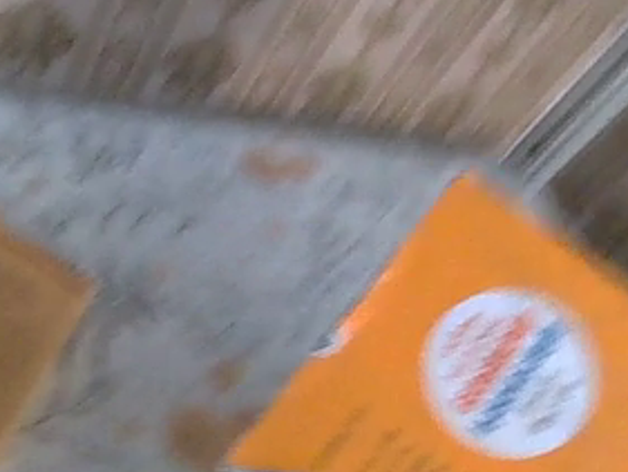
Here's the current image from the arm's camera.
Prompt: Need depth of the surface at (52,168) from the camera.
Response: 57.2 cm

Prompt: How far into the scene is the orange book located at (508,450), counting from the camera?
Response: 24.5 cm

Prompt: How far does the surface at (220,106) lie from the point of view of this shot?
Response: 74.4 cm

Prompt: How big is the depth gap between the surface at (72,135) and the surface at (457,332)?
Response: 34.5 cm

Prompt: Estimate how far the surface at (441,461) lies from the orange book located at (508,450) in the physical scene.
Response: 2.0 cm

Prompt: How far apart, point to point, are the surface at (381,133) and the surface at (72,135)?
Response: 34.0 cm

Prompt: Out of the surface at (278,90) and the surface at (441,461), which is closer in?
Response: the surface at (441,461)

Prompt: Check whether the distance from the camera to the surface at (381,133) exceeds 100 cm. Answer yes or no.
Response: no

